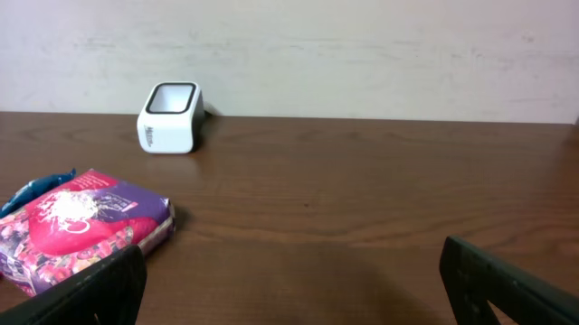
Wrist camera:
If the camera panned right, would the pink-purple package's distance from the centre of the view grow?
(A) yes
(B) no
(A)

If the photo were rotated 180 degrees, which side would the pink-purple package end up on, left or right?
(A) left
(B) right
(B)

